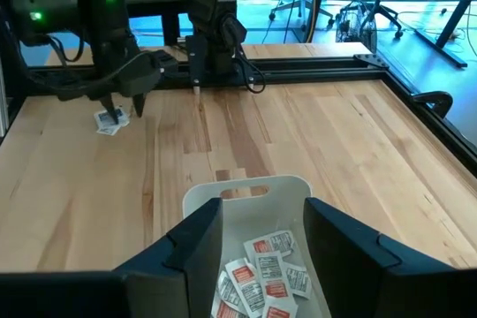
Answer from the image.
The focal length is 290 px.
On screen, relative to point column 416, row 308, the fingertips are higher.
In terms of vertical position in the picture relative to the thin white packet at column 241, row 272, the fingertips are further up.
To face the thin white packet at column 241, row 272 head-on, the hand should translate 1.0 cm to the left and 17.2 cm down.
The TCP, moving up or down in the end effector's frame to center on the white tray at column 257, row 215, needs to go 13.6 cm down.
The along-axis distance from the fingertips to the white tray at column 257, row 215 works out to 21.1 cm.
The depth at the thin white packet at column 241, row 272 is 31.4 cm.
